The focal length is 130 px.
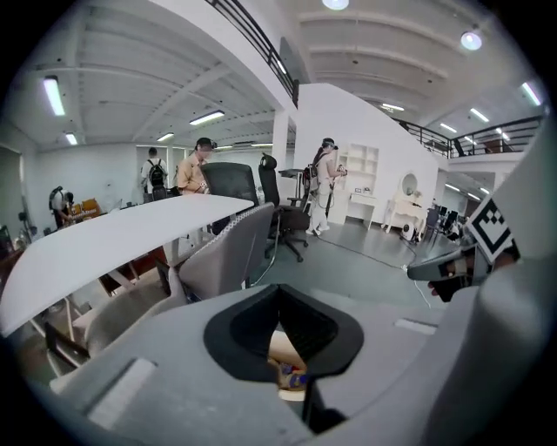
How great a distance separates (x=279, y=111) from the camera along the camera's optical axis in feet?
8.073

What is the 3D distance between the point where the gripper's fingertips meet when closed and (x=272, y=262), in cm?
135.3

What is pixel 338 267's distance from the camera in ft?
4.731

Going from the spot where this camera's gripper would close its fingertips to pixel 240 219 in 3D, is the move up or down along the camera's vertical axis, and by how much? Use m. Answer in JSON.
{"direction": "up", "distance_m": 0.055}

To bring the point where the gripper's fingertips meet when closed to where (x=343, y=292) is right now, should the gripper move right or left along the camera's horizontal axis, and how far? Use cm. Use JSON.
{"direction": "right", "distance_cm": 60.0}

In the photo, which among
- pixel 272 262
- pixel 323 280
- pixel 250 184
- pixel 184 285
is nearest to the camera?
pixel 184 285

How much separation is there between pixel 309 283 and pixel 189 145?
6.506 m

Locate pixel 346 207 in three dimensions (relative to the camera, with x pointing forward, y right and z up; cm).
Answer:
(285.9, 157.8, 29.8)

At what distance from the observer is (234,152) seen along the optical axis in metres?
5.158

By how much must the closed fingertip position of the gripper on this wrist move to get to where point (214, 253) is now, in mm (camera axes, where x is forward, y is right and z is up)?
(202, -172, -32)

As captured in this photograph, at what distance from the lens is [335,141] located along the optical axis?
9.823 ft

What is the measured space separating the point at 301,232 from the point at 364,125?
3199 millimetres

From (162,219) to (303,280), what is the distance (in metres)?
1.220

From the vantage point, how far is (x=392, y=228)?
3.003m

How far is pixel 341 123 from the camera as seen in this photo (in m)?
2.800

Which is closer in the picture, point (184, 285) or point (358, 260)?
point (184, 285)

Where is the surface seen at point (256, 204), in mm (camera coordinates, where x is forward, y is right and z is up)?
(867, -150, 109)

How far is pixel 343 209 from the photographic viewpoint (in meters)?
2.901

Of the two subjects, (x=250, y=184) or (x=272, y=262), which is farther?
(x=272, y=262)

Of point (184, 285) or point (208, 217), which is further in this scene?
point (208, 217)

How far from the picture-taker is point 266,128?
417.2cm

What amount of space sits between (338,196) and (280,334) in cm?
300.1

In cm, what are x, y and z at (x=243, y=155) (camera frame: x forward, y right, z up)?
(523.1, -152.8, 279.9)

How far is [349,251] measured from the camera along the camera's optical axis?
181.7cm

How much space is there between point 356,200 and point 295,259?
1.976 metres

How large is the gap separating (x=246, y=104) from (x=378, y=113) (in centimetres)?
337.5

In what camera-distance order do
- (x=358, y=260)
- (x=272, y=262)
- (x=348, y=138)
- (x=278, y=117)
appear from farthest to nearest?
(x=348, y=138)
(x=278, y=117)
(x=358, y=260)
(x=272, y=262)
